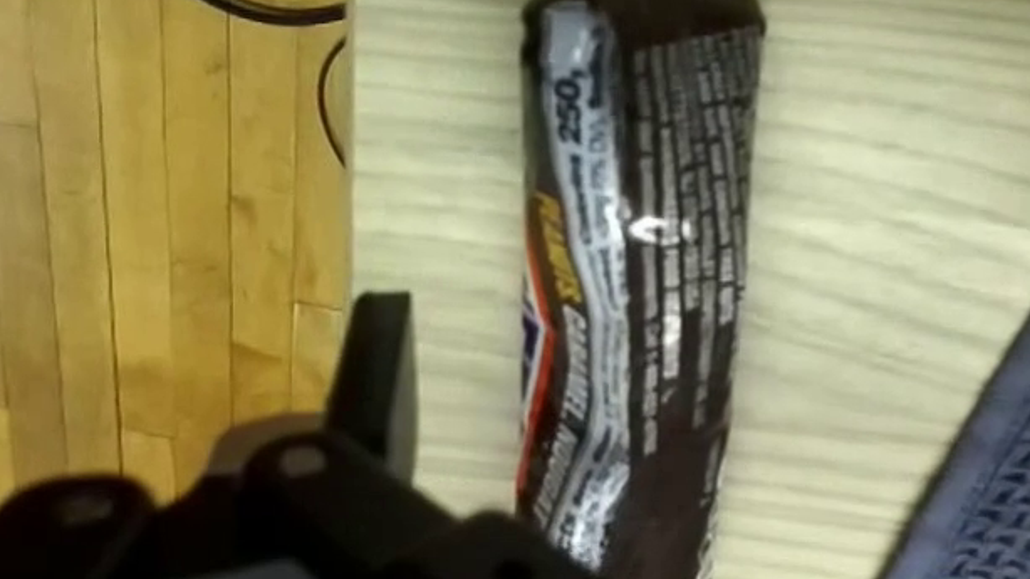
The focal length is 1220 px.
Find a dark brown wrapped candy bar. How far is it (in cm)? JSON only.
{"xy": [646, 193], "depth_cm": 16.0}
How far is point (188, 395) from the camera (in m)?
1.210
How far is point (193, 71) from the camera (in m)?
1.048
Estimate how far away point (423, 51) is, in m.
0.189
